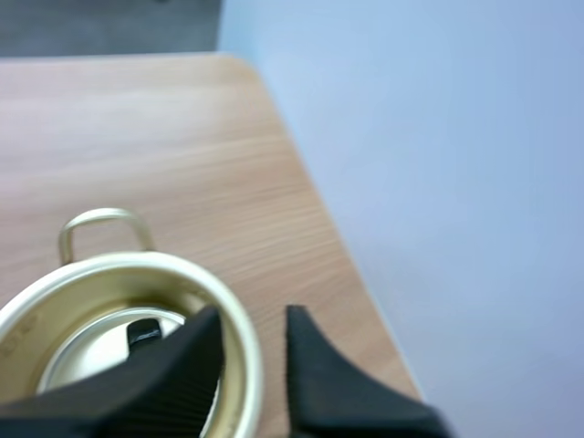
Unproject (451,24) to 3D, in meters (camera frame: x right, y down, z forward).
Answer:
(0.091, -0.115, 0.203)

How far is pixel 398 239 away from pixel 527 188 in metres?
0.116

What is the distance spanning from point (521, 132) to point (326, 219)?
22.6 cm

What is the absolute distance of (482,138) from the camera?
0.672ft

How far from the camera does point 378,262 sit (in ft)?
1.069

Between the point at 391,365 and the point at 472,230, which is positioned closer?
the point at 472,230

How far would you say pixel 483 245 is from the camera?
0.223m

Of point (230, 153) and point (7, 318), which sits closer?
point (7, 318)

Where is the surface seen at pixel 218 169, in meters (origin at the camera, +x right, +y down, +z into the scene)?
(-0.083, -0.058, 0.387)

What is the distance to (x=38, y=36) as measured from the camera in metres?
1.197

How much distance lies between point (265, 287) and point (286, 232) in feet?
0.215

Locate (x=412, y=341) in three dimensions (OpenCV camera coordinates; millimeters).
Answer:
(105, 106, 312)

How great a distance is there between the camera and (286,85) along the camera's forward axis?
39.5 centimetres

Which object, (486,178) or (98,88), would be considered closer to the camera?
(486,178)

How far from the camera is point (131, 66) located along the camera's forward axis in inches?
16.55

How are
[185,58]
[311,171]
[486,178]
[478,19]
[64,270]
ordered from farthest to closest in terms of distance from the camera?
[185,58] → [311,171] → [64,270] → [486,178] → [478,19]

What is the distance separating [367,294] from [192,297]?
0.176 metres

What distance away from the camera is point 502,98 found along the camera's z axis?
0.617ft

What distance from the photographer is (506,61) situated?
18.1 centimetres

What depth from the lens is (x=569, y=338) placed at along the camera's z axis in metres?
0.191

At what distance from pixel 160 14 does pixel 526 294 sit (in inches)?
64.79

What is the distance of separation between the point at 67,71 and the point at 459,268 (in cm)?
44.4

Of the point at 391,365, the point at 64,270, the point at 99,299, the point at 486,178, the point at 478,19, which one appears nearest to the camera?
the point at 478,19
